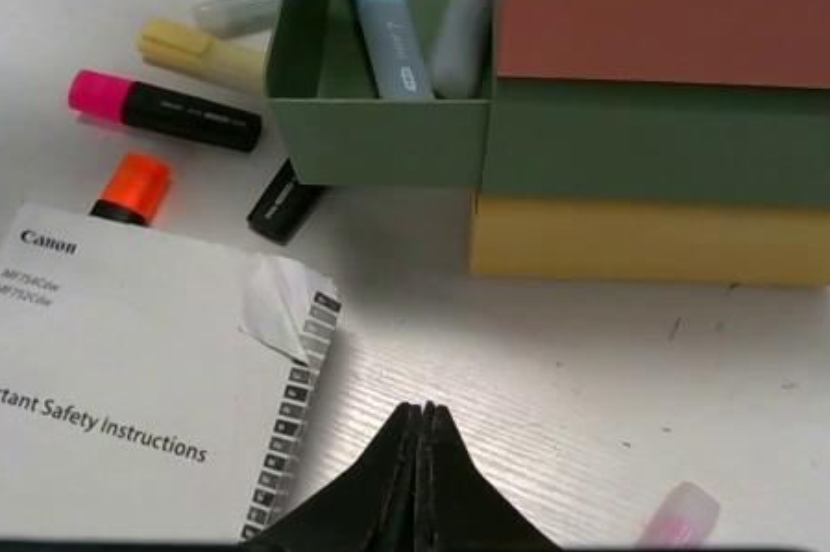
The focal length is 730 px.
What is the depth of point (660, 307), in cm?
38.0
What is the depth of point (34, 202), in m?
0.388
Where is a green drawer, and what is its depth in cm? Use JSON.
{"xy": [348, 137], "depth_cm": 27.0}
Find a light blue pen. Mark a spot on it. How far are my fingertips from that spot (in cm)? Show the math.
Where the fingertips would meet: pixel (422, 423), depth ≈ 14.9 cm
Light blue pen: pixel (389, 36), depth ≈ 32.0 cm
Ahead = object depth − fingertip depth = 32.0 − 14.9 = 17.1 cm
Right of the fingertips ≈ -2.2 cm
Down from the fingertips ≈ -15.3 cm
Straight-line distance = √(ahead² + right² + down²) = √(17.1² + (-2.2)² + (-15.3)²) = 23.1 cm
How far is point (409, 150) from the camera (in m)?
0.277
